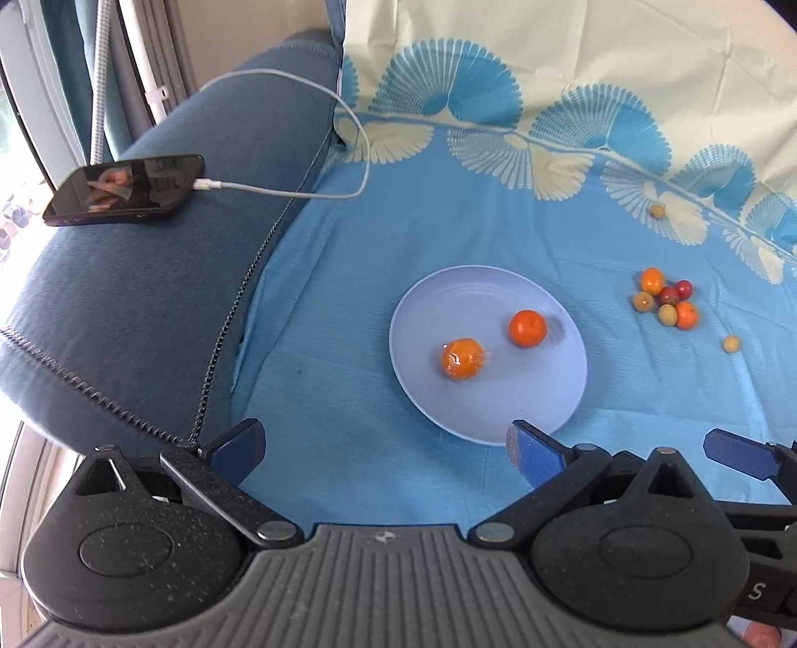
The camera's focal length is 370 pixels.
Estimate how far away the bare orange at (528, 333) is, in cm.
36.1
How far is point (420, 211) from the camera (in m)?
0.462
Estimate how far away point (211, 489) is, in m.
0.071
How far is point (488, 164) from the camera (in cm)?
51.9
